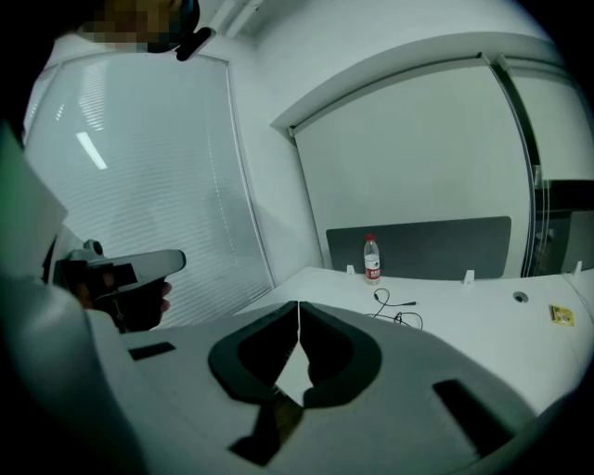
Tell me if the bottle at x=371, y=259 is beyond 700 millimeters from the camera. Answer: no
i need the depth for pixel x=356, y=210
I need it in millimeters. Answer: Somewhere near 685 millimeters.
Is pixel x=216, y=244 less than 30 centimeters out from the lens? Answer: no
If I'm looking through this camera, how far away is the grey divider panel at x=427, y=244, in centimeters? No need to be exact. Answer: The depth is 39 centimeters.
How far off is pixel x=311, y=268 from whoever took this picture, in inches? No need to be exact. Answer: Estimated at 33 inches.
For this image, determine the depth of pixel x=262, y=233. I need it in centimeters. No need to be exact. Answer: Around 71 centimeters.
